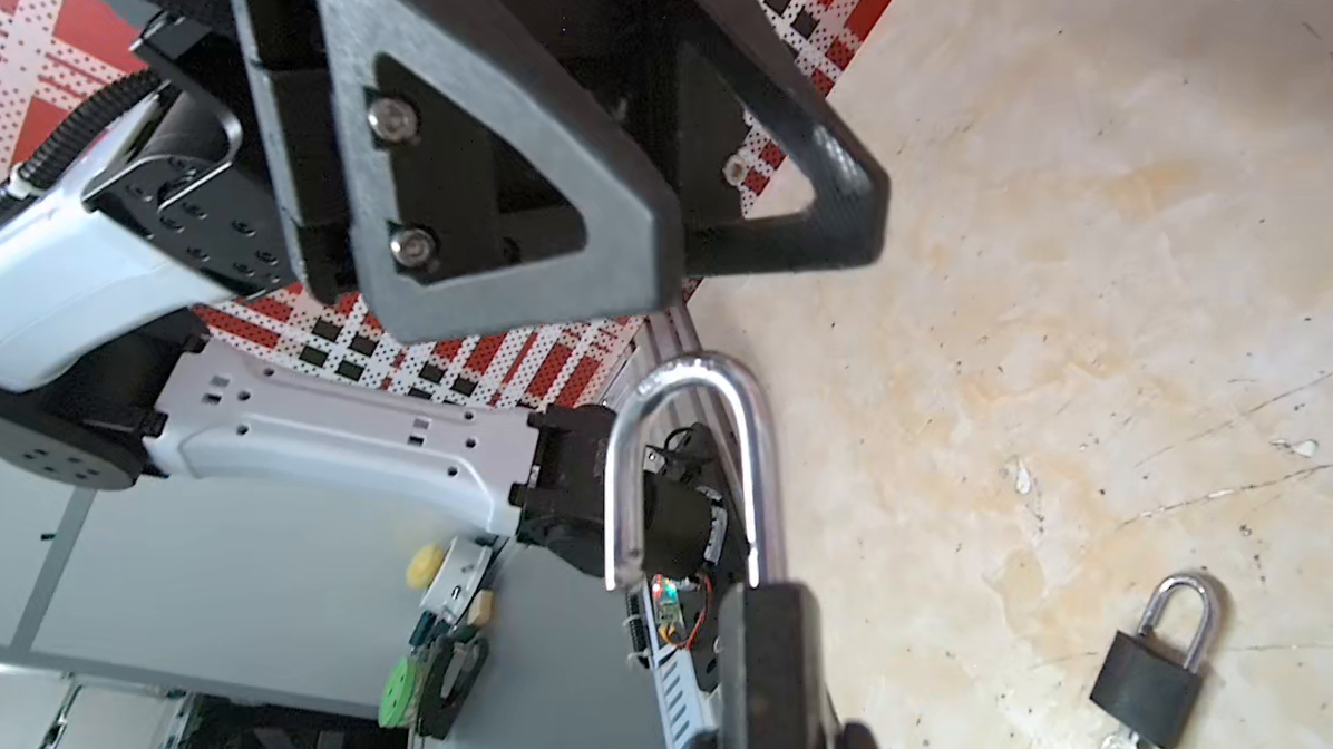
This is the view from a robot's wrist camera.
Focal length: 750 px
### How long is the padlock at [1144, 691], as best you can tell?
6.0 centimeters

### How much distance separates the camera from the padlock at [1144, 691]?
27.9 centimeters

